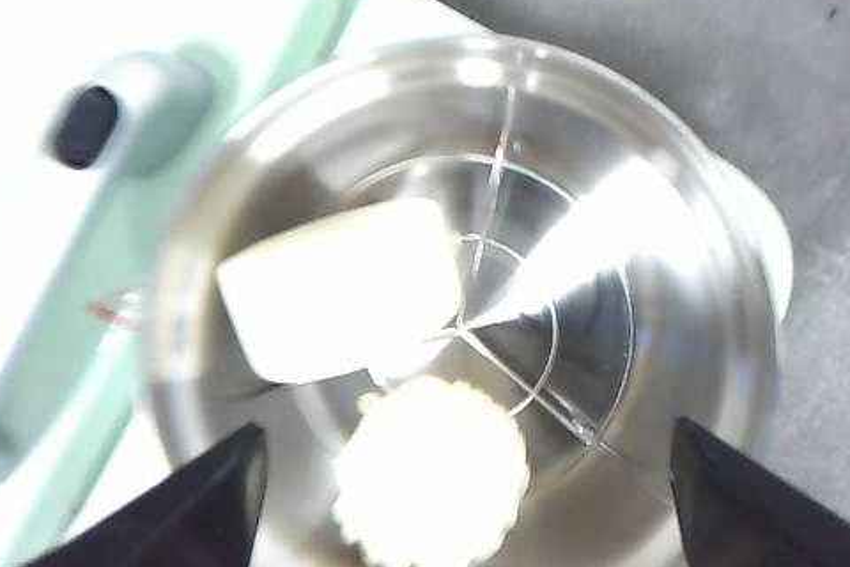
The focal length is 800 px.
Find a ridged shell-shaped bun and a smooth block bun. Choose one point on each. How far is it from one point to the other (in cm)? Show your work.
Ridged shell-shaped bun: at (427, 477), depth ≈ 21.7 cm
Smooth block bun: at (340, 287), depth ≈ 19.7 cm
Difference across the image ≈ 5.6 cm
Depth difference = 21.7 - 19.7 = 2.0 cm
Distance = sqrt(difference across the image^2 + depth difference^2) = sqrt(5.6^2 + 2.0^2) = 5.9 cm
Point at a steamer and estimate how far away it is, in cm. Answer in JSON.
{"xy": [664, 188], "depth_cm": 18.8}
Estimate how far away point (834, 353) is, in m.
0.326
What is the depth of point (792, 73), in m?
0.324
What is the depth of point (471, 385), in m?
0.250
